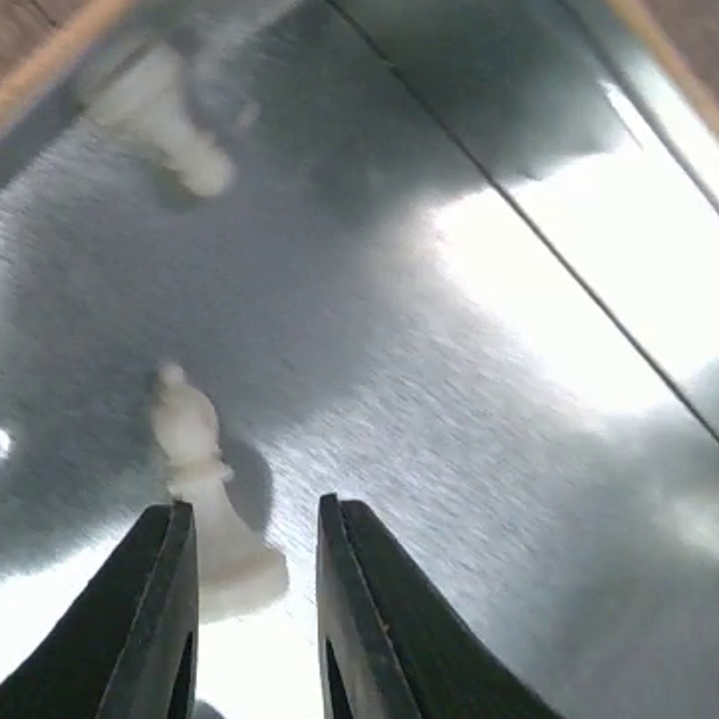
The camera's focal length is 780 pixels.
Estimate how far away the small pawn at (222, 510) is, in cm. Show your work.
True size ≈ 3.9 cm
Edge pixels: (192, 387), (248, 610)
Size in the image = sqrt((248 - 192)^2 + (610 - 387)^2) = 230 px
Depth = focal length * true size / size in the image = 780 * 3.9 / 230 = 13.2 cm
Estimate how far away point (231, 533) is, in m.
0.131
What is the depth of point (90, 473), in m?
0.125
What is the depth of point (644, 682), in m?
0.152
